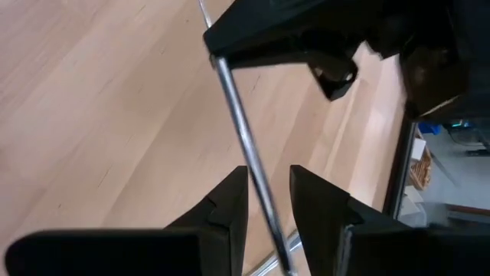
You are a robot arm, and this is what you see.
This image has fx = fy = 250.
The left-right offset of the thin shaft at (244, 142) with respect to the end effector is 0.4 in left.
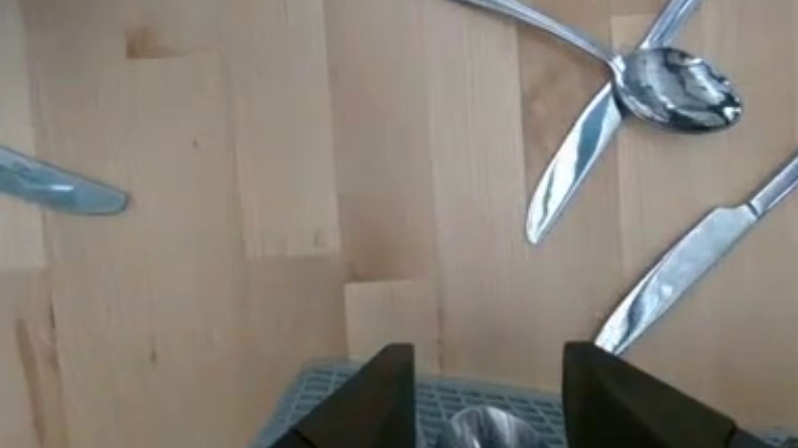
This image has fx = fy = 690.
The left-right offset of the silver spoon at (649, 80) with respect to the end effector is 3.7 in right.
